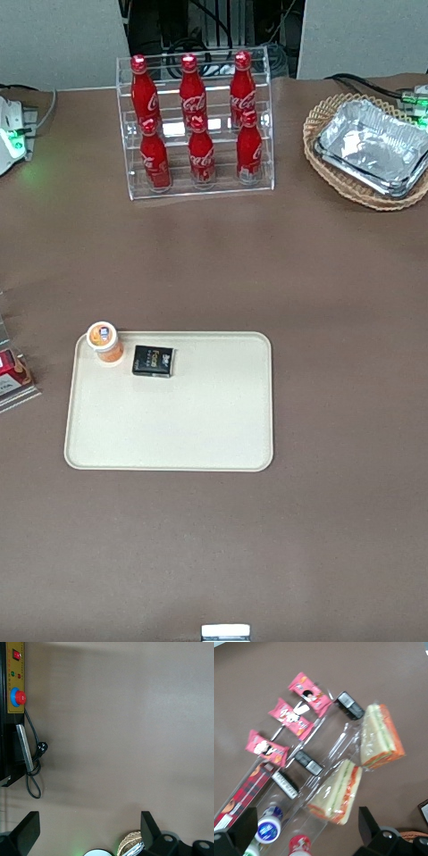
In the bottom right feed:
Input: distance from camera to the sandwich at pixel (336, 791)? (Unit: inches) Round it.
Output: Approximately 13 in.
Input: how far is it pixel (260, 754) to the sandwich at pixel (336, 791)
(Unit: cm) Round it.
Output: Approximately 24 cm.
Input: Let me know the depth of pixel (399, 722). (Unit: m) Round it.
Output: Approximately 0.57 m.
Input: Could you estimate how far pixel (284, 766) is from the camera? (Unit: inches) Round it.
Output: Approximately 21 in.
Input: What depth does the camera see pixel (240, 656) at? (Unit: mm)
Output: Approximately 514 mm.
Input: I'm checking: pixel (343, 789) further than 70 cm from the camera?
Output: No.
